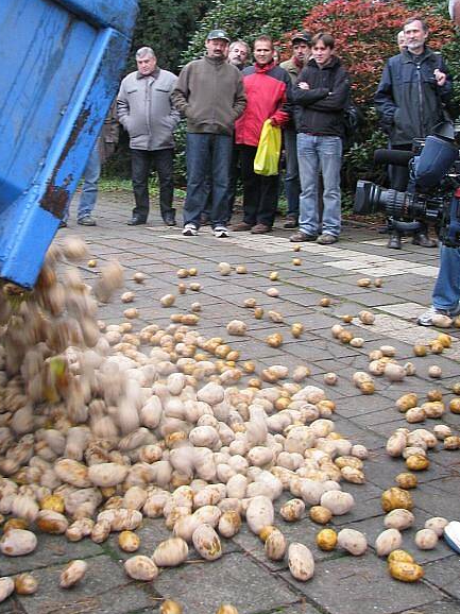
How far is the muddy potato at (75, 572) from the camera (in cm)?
244.9
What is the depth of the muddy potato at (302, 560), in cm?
253.5
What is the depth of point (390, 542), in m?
2.682
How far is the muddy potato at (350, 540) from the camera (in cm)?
267.2
